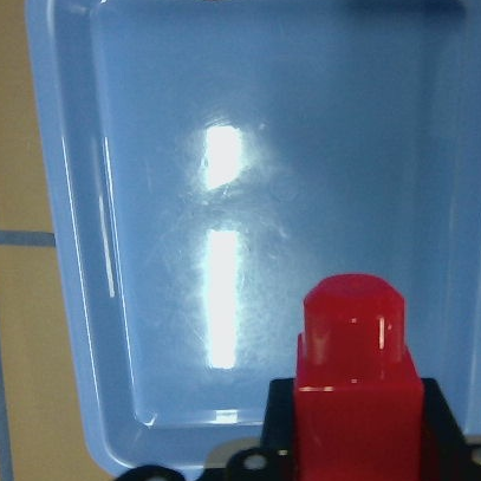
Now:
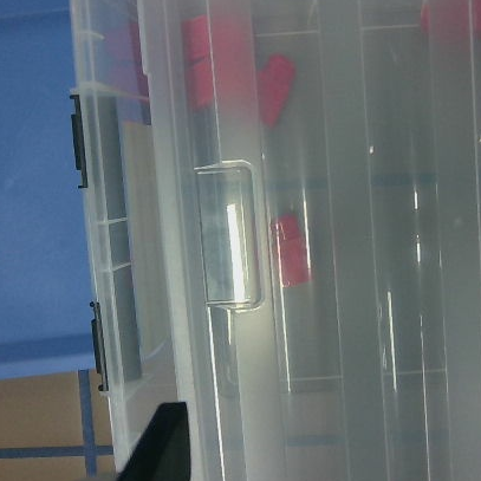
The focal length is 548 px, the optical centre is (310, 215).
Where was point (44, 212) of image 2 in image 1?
[309, 256]
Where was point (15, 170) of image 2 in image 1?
[280, 202]
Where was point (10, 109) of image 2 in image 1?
[282, 122]
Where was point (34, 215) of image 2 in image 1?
[297, 259]
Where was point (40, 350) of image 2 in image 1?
hidden
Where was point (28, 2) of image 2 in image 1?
out of view
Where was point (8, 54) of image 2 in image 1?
[290, 48]
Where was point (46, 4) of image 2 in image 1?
out of view
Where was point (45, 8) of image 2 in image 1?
out of view
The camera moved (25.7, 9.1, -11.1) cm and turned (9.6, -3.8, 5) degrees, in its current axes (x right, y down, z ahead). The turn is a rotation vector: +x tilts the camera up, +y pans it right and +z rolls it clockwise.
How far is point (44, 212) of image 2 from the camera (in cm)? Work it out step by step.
Match in image 1: (309, 256)
Lens distortion: small
With the camera's turn undone = (309, 256) rotated by (-9.6, 3.8, -5) degrees = (354, 349)
Shift in x = 354 − 44 = 310 px
Pixels from centre = 354 − 310 = 44 px
Depth = (focal length × move right − pixels from centre × move ahead) ÷ shift = (548 × 25.7 − 44 × (-11.1)) ÷ 310 = (14083.6 − (-488.4)) ÷ 310 = 14572 ÷ 310 = 47.0 cm
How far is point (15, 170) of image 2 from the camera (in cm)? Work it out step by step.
Match in image 1: (280, 202)
Lens distortion: small
With the camera's turn undone = (280, 202) rotated by (-9.6, 3.8, -5) degrees = (319, 295)
Shift in x = 319 − 15 = 304 px
Pixels from centre = 319 − 310 = 9 px
Depth = (focal length × move right − pixels from centre × move ahead) ÷ shift = (548 × 25.7 − 9 × (-11.1)) ÷ 304 = (14083.6 − (-99.9)) ÷ 304 = 14183.5 ÷ 304 = 46.7 cm
